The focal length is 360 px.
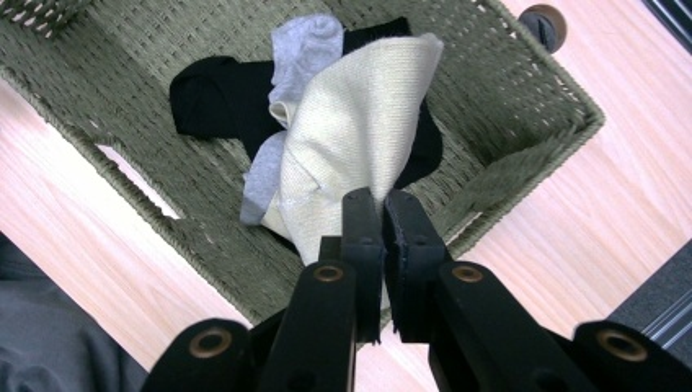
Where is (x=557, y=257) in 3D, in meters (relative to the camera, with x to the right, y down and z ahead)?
(0.209, 0.061, 0.348)

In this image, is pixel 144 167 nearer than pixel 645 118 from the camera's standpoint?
Yes

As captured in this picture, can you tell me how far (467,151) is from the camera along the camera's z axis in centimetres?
33.7

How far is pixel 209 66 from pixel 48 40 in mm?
156

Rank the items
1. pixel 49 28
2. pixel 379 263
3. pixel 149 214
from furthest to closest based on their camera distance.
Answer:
pixel 49 28 → pixel 149 214 → pixel 379 263

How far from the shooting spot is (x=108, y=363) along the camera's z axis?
36.9 cm

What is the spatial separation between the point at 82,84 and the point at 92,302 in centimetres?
21.3

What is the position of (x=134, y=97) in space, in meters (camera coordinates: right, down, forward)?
(-0.203, -0.095, 0.339)

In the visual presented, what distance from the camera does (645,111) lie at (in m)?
0.341

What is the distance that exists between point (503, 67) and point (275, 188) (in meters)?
0.205

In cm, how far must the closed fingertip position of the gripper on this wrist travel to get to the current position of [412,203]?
1.4

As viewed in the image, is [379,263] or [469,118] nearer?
[379,263]

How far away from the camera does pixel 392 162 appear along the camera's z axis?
0.112 m

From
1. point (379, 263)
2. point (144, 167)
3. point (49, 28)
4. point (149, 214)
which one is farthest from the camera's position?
point (49, 28)

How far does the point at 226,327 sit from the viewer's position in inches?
2.38

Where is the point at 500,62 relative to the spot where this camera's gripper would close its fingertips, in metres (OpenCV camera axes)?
(0.105, -0.104, 0.146)

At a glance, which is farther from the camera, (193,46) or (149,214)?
(193,46)

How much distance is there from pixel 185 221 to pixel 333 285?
225 millimetres

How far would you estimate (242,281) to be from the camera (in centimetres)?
26.3

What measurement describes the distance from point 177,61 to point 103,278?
227 millimetres

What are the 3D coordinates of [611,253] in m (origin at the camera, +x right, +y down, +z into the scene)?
(0.263, 0.058, 0.348)

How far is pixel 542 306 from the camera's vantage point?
0.351 metres

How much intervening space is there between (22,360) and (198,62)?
0.333 metres

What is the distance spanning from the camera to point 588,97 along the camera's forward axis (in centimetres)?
22.2

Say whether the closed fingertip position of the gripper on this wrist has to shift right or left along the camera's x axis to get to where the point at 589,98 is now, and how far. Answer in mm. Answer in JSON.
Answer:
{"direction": "right", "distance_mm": 145}

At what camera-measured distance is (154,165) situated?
1.000 ft

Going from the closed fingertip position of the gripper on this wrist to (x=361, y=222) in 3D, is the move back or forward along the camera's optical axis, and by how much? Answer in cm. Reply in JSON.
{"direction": "back", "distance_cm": 2.2}
